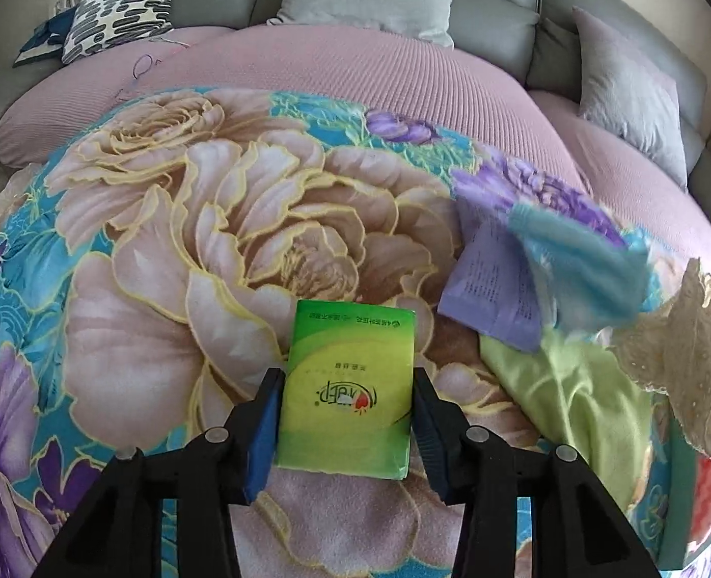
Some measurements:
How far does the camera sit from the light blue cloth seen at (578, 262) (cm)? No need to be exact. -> 12 centimetres.
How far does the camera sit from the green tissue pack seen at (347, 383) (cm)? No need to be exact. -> 10 centimetres.
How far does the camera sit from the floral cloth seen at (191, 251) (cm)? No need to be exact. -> 15 centimetres.
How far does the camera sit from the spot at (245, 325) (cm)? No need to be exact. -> 14 centimetres.
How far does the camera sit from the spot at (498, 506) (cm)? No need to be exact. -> 5 centimetres.
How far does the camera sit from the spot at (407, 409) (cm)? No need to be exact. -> 10 centimetres.
